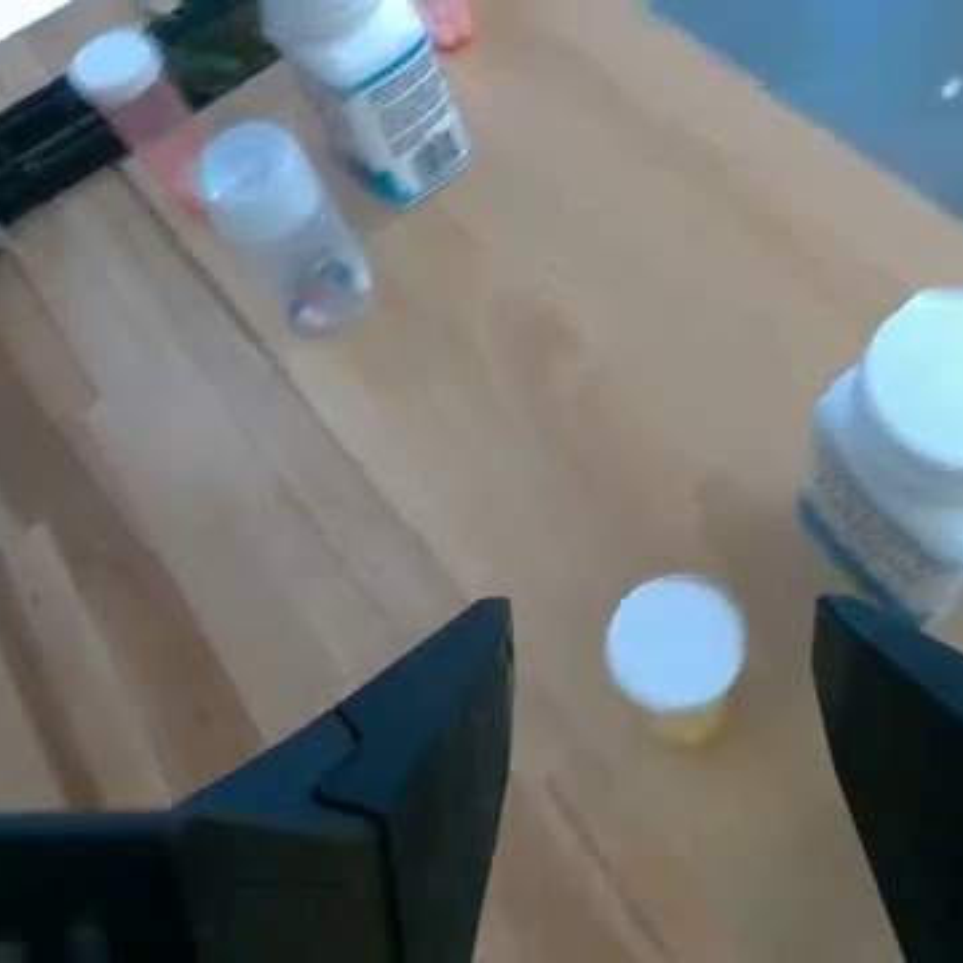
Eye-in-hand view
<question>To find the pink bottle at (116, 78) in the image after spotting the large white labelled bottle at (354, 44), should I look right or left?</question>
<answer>Left.</answer>
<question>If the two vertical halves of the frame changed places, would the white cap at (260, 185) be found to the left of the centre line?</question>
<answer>No.</answer>
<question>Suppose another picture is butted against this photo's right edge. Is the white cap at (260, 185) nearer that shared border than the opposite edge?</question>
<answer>No.</answer>
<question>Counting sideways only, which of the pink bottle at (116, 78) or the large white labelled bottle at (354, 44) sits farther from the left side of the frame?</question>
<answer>The large white labelled bottle.</answer>
